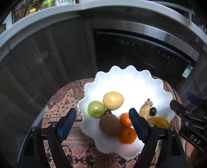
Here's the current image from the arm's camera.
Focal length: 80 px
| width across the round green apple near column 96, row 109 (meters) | 0.047 |
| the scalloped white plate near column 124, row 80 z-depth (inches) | 10.9 |
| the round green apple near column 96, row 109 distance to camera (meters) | 0.198 |
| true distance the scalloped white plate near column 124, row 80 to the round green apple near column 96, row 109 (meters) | 0.148 |
